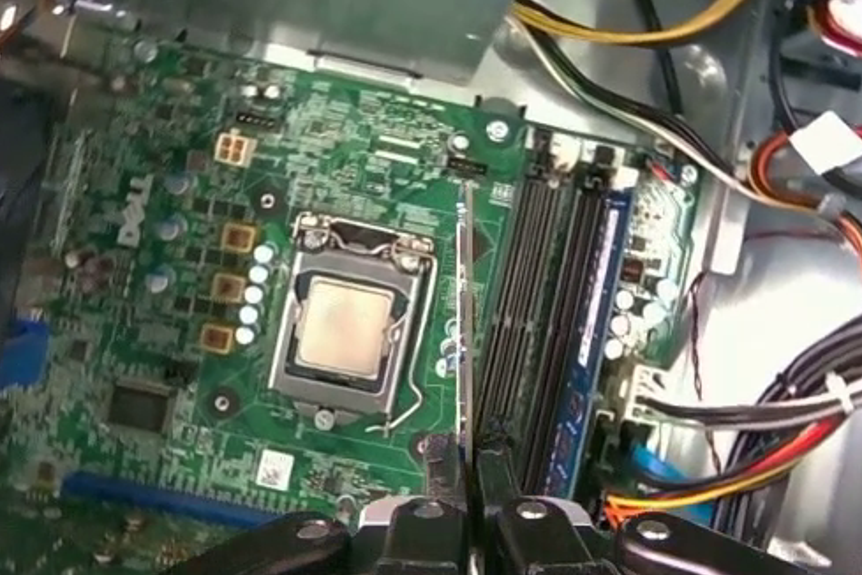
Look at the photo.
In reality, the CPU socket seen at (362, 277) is 50 millimeters wide.
